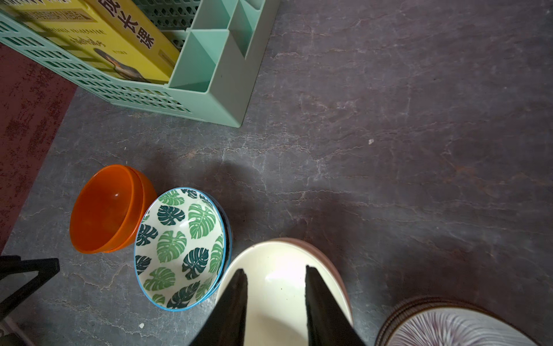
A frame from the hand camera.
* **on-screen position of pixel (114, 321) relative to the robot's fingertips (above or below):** below
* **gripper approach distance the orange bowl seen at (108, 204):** 17.8 centimeters
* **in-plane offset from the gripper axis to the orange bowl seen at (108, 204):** left by 25.4 centimeters, then down by 9.0 centimeters
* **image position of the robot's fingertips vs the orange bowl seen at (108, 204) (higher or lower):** lower
